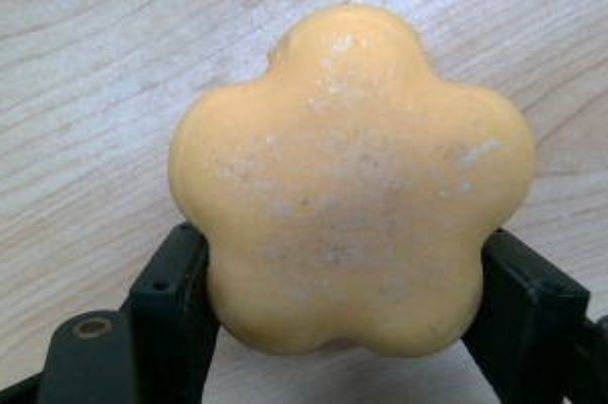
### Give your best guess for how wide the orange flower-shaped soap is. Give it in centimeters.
5.9

